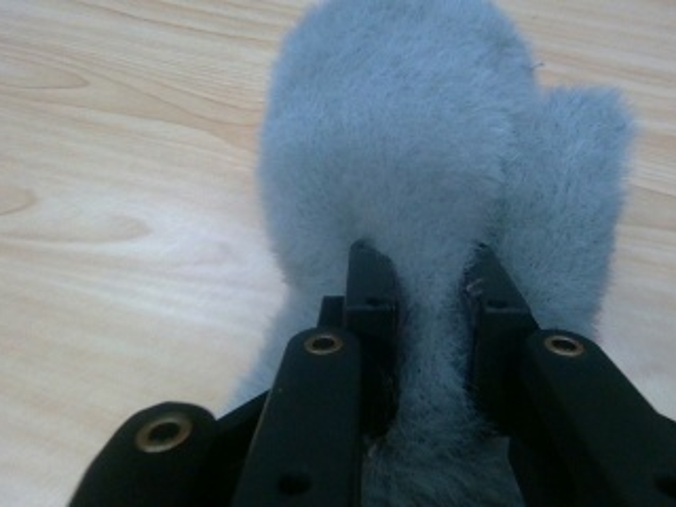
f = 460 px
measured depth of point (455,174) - 0.100 metres.
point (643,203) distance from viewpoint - 0.168 metres.
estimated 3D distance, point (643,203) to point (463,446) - 0.139 metres.
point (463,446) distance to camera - 0.083 metres.
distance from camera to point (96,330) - 0.161 metres.
